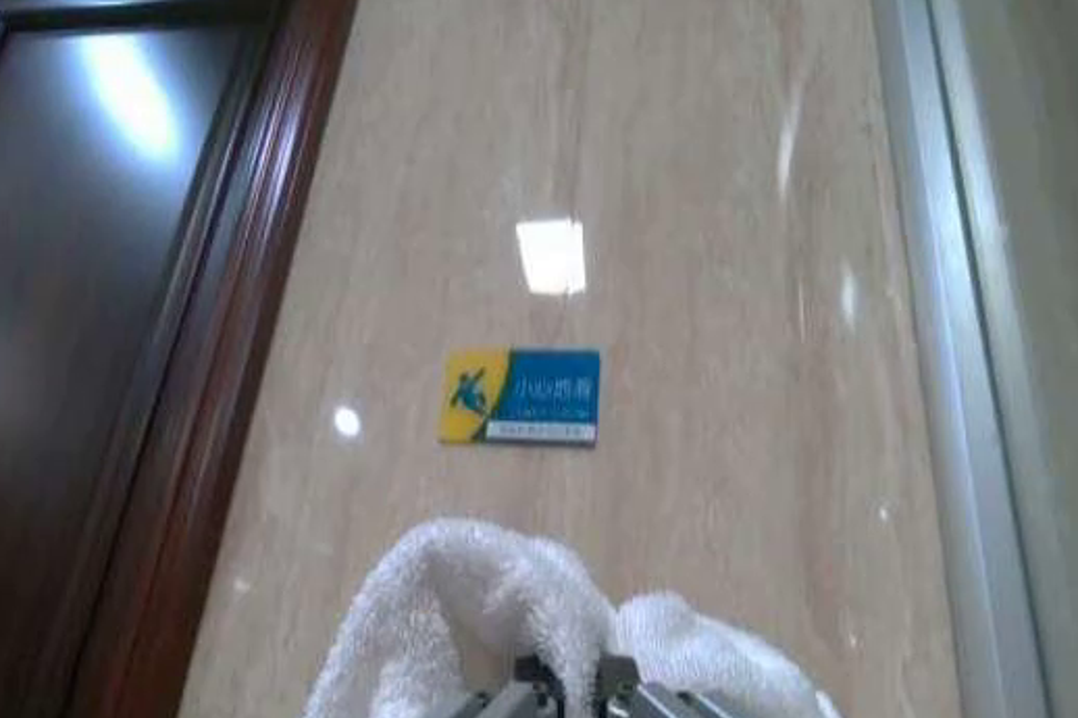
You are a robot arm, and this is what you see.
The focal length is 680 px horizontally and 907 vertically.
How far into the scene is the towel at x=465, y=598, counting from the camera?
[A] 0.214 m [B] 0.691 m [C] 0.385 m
A
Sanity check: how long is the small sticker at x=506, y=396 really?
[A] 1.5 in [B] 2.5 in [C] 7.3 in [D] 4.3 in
D
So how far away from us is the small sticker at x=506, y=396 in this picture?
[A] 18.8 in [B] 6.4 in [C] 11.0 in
A
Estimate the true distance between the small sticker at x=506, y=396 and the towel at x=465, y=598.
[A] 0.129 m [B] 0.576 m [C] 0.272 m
C
